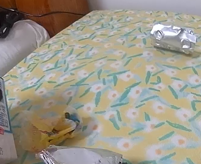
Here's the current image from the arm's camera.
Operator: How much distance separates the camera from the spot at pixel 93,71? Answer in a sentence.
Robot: Its depth is about 29.0 cm.
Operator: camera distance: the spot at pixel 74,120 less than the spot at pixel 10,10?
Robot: yes
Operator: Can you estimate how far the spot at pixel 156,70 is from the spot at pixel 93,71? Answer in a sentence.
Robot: They're about 9.3 cm apart.
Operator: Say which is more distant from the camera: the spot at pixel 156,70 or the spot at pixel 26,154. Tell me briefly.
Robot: The spot at pixel 156,70, I'd say.
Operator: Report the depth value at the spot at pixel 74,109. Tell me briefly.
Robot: Maybe 23.3 cm.
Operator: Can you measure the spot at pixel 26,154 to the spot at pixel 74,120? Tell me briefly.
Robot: ~6.9 cm
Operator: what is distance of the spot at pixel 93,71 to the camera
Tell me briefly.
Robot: Close to 29.0 cm.
